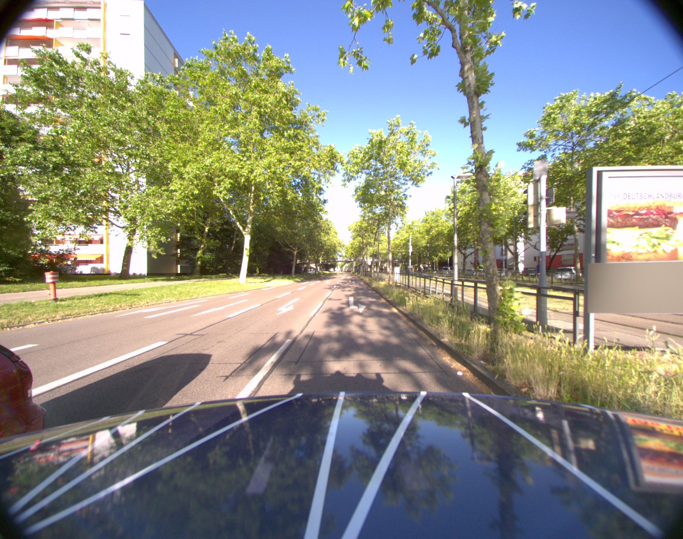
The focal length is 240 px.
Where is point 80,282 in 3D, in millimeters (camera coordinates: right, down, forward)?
(-18448, 743, 16886)

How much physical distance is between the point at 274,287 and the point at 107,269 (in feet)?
93.1

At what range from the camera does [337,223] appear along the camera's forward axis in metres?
77.7

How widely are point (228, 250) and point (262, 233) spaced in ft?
40.8

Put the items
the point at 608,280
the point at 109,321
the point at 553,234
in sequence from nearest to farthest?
1. the point at 608,280
2. the point at 553,234
3. the point at 109,321

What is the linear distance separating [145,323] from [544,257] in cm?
1216

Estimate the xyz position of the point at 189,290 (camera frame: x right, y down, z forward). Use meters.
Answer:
(-10.39, 1.24, 16.21)

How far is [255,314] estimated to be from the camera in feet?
32.0

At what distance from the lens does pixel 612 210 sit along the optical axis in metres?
3.14

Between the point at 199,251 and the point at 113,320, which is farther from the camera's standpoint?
the point at 199,251

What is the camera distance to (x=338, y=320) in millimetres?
7880

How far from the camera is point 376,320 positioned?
772cm

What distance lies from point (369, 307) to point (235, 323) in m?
5.27

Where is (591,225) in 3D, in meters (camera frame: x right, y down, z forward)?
(3.37, -0.62, 3.25)

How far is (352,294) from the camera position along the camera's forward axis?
628 inches

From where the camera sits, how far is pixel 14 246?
45.7ft

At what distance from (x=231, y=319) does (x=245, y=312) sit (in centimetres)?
139

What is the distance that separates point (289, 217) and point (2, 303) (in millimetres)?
19174

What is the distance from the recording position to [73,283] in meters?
16.5

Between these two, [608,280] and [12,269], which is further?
[12,269]

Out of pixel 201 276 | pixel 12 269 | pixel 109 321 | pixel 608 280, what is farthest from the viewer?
pixel 201 276

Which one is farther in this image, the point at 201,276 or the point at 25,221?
the point at 201,276

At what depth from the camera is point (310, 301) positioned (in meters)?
13.2
